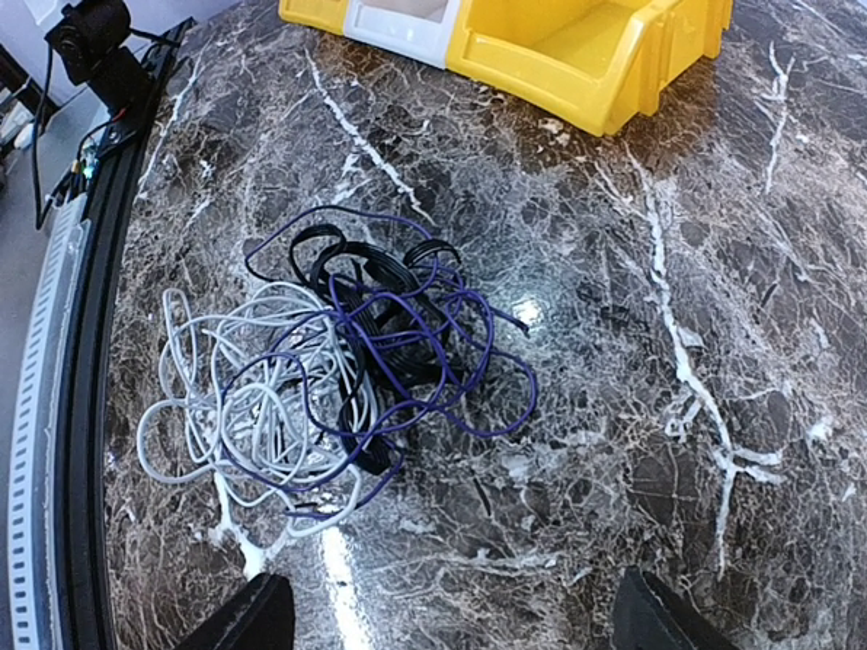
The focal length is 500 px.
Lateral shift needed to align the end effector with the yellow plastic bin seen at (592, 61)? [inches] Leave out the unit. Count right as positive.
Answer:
+3.7
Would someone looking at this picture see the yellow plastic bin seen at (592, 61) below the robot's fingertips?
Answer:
no
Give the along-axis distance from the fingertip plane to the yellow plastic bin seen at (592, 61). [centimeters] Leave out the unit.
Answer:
28.6
